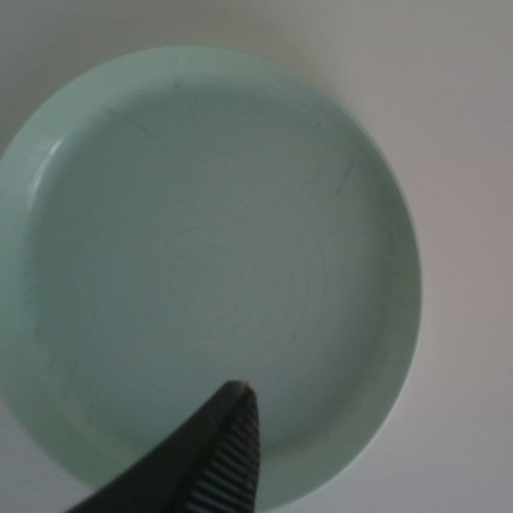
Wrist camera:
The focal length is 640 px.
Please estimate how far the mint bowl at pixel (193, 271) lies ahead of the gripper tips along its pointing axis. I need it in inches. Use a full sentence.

The remaining forward travel before the fingers are even with the mint bowl at pixel (193, 271) is 6.3 inches.

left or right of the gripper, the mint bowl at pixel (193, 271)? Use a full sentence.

To line up with the mint bowl at pixel (193, 271), the gripper must shift left.

